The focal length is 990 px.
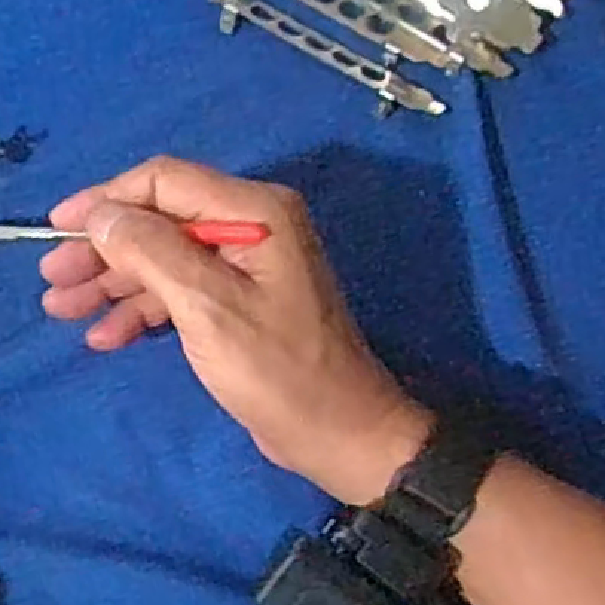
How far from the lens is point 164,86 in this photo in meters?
0.463

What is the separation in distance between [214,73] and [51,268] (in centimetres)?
13.9

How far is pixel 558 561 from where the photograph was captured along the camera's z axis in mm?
323

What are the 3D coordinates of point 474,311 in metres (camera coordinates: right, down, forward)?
(0.072, 0.004, 0.419)

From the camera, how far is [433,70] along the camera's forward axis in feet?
1.496

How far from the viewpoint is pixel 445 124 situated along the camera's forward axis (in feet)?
1.465

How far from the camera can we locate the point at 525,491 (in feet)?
1.082

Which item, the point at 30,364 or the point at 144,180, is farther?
the point at 30,364

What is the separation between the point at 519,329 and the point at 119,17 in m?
0.235

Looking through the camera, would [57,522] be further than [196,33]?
No

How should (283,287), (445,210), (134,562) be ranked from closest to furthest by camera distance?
(283,287)
(134,562)
(445,210)

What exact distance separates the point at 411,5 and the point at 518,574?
27.4 cm

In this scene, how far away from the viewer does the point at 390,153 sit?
0.443 meters

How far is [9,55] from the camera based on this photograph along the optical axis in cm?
46.9

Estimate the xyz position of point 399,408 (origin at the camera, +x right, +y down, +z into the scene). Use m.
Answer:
(0.033, 0.036, 0.339)

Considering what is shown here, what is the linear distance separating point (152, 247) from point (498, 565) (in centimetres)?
15.7

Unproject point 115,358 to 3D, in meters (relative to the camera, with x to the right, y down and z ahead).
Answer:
(-0.077, 0.023, 0.403)

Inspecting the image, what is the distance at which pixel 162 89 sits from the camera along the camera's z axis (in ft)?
1.519

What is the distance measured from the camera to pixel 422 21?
47.2 centimetres

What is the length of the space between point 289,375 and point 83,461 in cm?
11.2

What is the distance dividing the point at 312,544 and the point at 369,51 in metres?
0.240

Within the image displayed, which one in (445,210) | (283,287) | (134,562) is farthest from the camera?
(445,210)

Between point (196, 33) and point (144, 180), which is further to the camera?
point (196, 33)
